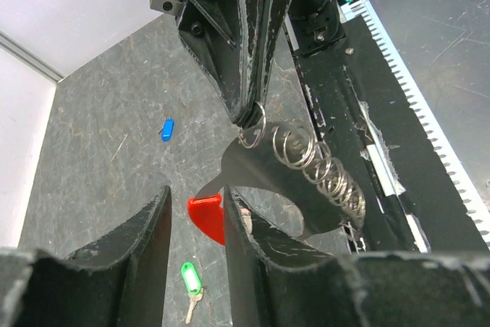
Given the gripper's current pointing direction, how far ahead of the fingertips is the silver key at (x=194, y=298)? (in cm) Number only.
Answer:
4.0
Relative to my fingertips, how far to the side is the silver key at (x=194, y=298)? (in cm)
Answer:
left 0.6
